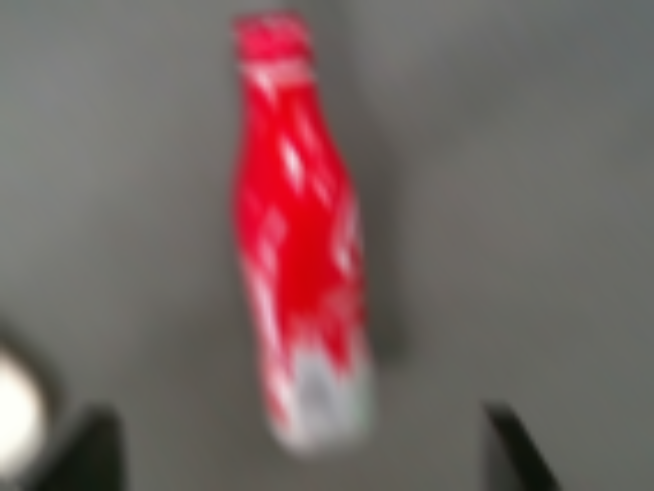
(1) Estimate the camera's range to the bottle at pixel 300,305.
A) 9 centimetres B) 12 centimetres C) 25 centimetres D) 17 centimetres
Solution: C
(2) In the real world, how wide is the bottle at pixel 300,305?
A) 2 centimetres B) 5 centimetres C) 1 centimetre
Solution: B
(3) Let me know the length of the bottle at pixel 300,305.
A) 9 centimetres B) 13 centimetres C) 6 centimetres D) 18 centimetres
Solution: D
